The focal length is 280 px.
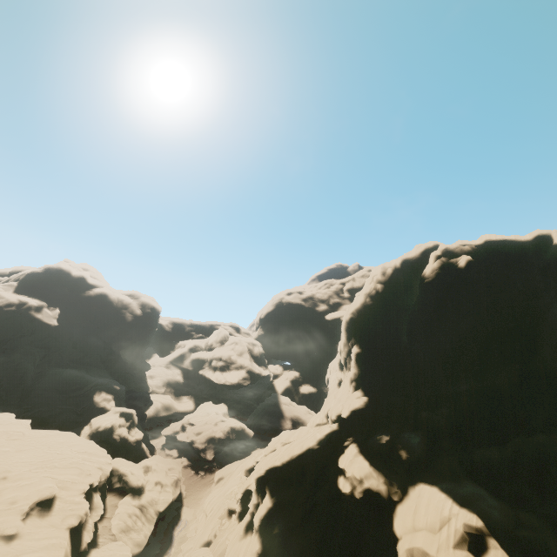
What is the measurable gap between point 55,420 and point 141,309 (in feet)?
115

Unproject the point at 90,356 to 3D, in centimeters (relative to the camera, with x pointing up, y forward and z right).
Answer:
(-1776, 6350, -4296)

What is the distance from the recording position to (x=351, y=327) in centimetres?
3566

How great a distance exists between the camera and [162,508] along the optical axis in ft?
129

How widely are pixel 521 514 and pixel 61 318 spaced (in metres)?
76.8

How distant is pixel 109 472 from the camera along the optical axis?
1481 inches

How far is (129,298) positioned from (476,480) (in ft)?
270

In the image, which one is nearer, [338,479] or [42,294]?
[338,479]

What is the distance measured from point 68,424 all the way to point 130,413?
373 inches

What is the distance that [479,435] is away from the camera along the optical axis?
27.6m

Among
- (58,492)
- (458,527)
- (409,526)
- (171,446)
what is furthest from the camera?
(171,446)

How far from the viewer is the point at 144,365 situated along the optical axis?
7475cm

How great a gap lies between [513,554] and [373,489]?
954 centimetres

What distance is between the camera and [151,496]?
3981 centimetres

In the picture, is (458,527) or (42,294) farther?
(42,294)

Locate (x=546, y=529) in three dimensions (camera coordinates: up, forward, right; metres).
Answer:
(-18.09, 20.06, 19.34)

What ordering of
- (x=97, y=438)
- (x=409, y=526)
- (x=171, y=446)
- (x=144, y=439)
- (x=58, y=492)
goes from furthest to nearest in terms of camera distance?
(x=171, y=446)
(x=144, y=439)
(x=97, y=438)
(x=58, y=492)
(x=409, y=526)

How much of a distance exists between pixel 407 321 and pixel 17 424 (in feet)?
174

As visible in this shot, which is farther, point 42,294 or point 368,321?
point 42,294

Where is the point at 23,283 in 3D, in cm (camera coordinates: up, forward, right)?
(-104, 6075, -5572)

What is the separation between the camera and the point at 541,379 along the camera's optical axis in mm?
27219

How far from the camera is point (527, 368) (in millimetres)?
27609

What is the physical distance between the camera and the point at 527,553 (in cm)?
1891
